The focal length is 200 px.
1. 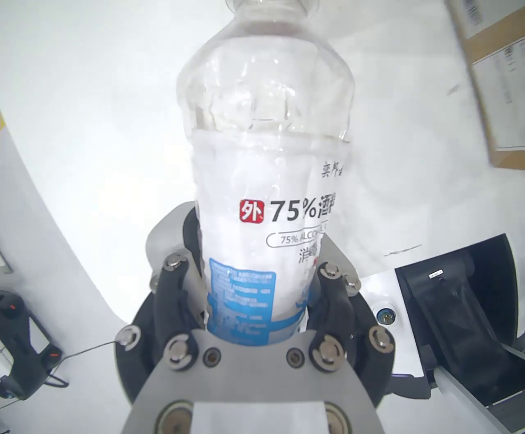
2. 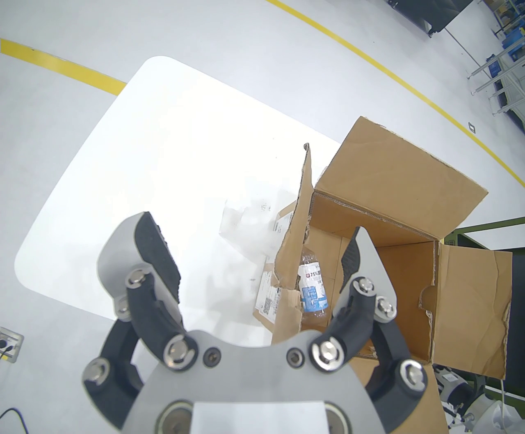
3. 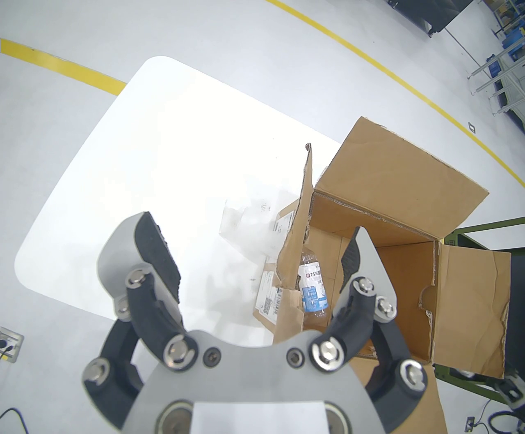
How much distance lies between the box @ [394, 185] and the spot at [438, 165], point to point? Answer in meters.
Approx. 0.068 meters
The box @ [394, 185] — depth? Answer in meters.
Approx. 0.310 meters
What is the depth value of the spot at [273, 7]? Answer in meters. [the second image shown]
Approx. 1.554 meters
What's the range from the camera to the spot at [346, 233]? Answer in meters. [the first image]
Approx. 0.191 meters
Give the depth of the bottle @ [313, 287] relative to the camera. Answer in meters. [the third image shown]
Approx. 0.384 meters
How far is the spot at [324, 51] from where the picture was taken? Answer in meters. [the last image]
Approx. 1.613 meters
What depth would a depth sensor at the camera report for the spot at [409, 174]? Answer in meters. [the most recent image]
Approx. 0.296 meters
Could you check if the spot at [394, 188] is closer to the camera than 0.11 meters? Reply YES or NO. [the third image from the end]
NO
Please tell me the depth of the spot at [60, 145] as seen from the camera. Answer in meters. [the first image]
Approx. 0.192 meters
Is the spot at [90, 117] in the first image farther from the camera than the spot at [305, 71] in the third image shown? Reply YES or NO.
NO
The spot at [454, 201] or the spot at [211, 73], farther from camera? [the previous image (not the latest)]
The spot at [211, 73]
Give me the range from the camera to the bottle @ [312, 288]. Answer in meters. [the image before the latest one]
Approx. 0.384 meters
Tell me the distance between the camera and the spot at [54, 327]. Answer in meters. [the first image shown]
Approx. 1.144 meters
